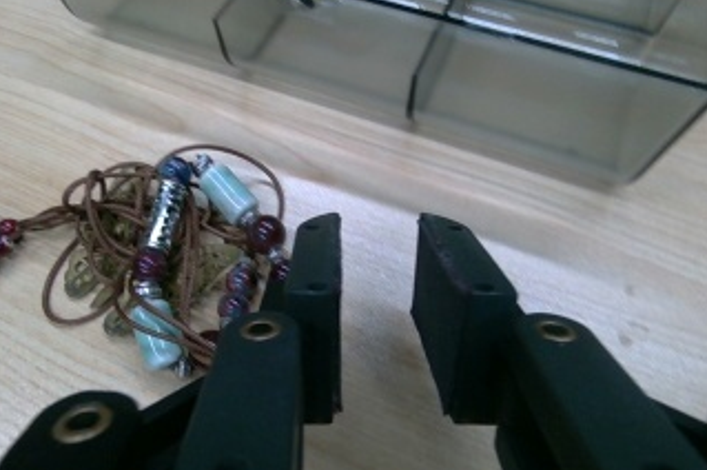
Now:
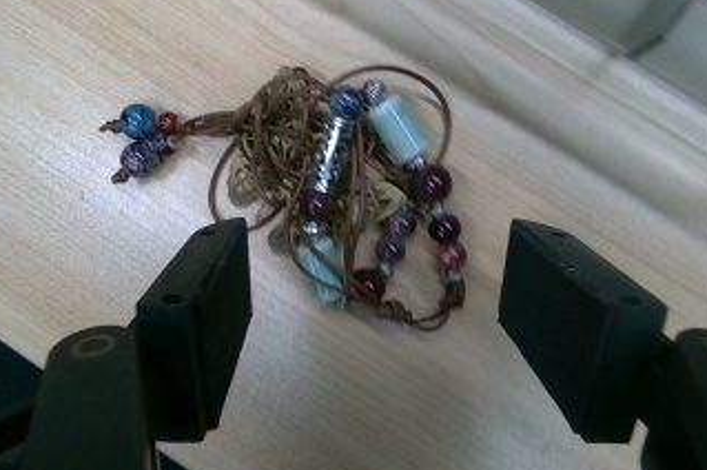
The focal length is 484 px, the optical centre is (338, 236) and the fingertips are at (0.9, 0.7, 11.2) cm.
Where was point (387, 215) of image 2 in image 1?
[228, 272]
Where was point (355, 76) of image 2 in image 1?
[183, 152]
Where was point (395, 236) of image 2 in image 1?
[236, 290]
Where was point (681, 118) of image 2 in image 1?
[477, 165]
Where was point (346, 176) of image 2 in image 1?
[181, 240]
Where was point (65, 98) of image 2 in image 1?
out of view
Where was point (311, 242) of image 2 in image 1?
[143, 300]
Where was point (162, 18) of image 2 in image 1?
[20, 153]
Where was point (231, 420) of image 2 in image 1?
out of view
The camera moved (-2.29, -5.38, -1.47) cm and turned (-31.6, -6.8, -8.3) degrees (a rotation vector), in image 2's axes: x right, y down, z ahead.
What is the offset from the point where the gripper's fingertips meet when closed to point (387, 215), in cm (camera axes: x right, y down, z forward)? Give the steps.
In image 1: (228, 272)
Lens distortion: small
Corrected for the turn = (228, 272) rotated by (31.6, 6.8, 8.3) degrees = (295, -26)
Disparity in y = -26 - 215 = -241 px
Pixels from centre = -26 - 236 = -262 px
Depth = (focal length * move down - pixels from centre * move ahead) / disparity = (484 * (-5.38) - (-262) * (-1.47)) / (-241) = (-2603.92 - 385.14) / (-241) = -2989.06 / (-241) = 12.4 cm
Right of the camera = (x - centre x) * depth / focal length = (387 - 338) * 12.4 / 484 = 1.3 cm
Down from the camera = (y - centre y) * depth / focal length = (215 - 236) * 12.4 / 484 = -0.5 cm
Offset = (right, down, depth) - fingertips = (1.3, -0.5, 12.4) - (0.9, 0.7, 11.2) = (0.4, -1.2, 1.2) cm
Between the fingers? maybe
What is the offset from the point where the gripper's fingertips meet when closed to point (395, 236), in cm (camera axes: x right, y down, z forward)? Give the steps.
In image 1: (236, 290)
Lens distortion: small
Corrected for the turn = (236, 290) rotated by (31.6, 6.8, 8.3) degrees = (302, -3)
Disparity in y = -3 - 236 = -239 px
Pixels from centre = -3 - 236 = -239 px
Depth = (focal length * move down - pixels from centre * move ahead) / disparity = (484 * (-5.38) - (-239) * (-1.47)) / (-239) = (-2603.92 - 351.33) / (-239) = -2955.25 / (-239) = 12.4 cm
Right of the camera = (x - centre x) * depth / focal length = (395 - 338) * 12.4 / 484 = 1.5 cm
Down from the camera = (y - centre y) * depth / focal length = (236 - 236) * 12.4 / 484 = 0.0 cm
Offset = (right, down, depth) - fingertips = (1.5, 0.0, 12.4) - (0.9, 0.7, 11.2) = (0.6, -0.7, 1.2) cm
Between the fingers? maybe
